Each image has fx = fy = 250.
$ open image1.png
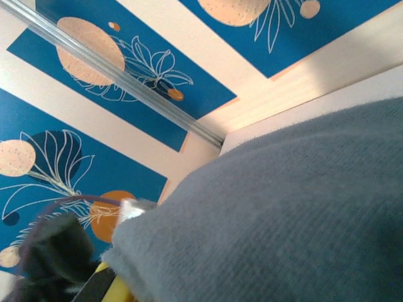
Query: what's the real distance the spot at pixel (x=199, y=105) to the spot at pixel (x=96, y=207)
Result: ~47.3 cm
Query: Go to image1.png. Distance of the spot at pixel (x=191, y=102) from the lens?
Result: ~87.6 cm
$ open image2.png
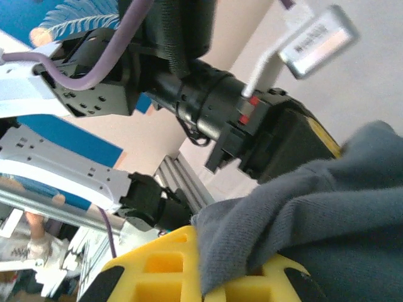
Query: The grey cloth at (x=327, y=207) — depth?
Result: ~7.1 cm
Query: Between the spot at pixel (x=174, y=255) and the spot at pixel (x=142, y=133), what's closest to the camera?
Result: The spot at pixel (x=174, y=255)
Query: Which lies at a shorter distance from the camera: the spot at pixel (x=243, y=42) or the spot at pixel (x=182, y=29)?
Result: The spot at pixel (x=182, y=29)
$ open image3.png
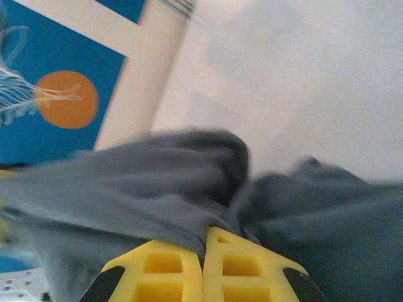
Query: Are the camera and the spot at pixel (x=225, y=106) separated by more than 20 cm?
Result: Yes
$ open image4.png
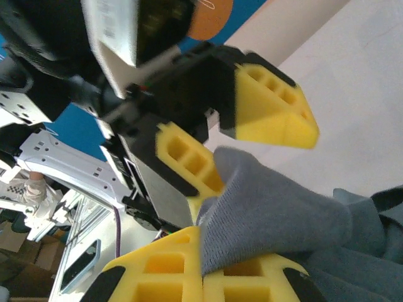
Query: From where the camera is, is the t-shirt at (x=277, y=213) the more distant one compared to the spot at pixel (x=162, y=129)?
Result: No
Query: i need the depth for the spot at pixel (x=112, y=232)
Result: ~70.9 cm
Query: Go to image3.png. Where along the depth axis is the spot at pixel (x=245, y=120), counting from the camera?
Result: ~36.2 cm
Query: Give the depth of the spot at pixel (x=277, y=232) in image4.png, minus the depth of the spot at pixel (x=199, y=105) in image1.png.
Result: -79.8 cm
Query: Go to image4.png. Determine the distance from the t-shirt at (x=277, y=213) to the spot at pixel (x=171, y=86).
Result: ~9.3 cm
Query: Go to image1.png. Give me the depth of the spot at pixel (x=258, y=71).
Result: ~64.6 cm
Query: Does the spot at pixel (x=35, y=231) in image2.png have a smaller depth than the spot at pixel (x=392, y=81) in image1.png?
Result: No
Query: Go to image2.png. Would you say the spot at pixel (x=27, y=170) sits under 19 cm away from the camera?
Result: No
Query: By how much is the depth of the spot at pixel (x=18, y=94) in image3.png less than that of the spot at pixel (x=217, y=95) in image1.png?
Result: 15.9 cm
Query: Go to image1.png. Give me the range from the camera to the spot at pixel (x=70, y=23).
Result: ~73.4 cm
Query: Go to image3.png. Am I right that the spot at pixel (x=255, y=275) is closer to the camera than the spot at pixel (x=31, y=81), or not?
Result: Yes
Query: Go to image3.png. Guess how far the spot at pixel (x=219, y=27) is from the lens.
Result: ~54.8 cm
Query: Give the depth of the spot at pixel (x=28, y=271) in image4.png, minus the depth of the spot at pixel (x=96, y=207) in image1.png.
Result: 152.8 cm
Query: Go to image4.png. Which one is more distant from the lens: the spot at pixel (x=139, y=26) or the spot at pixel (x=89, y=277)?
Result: The spot at pixel (x=89, y=277)
